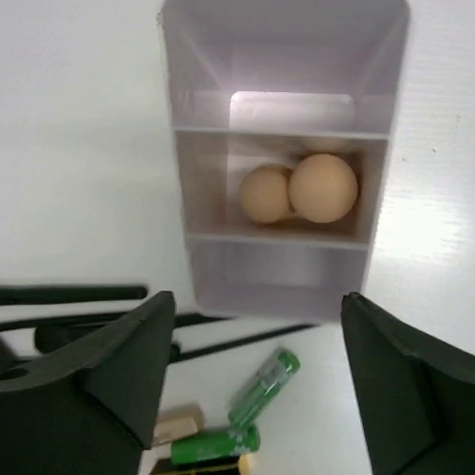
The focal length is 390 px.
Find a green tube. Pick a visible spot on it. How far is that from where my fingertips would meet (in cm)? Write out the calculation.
Where the fingertips would meet: pixel (257, 298), depth ≈ 14.9 cm
Green tube: pixel (208, 445), depth ≈ 29.5 cm
Forward = object depth - fingertip depth = 29.5 - 14.9 = 14.6 cm
Right of the fingertips ≈ -4.0 cm
Down from the fingertips ≈ 13.4 cm
Total distance = sqrt(forward^2 + right^2 + down^2) = sqrt(14.6^2 + (-4.0)^2 + 13.4^2) = 20.2 cm
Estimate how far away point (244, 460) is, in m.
0.306
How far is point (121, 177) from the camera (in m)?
0.290
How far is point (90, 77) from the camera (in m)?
0.282
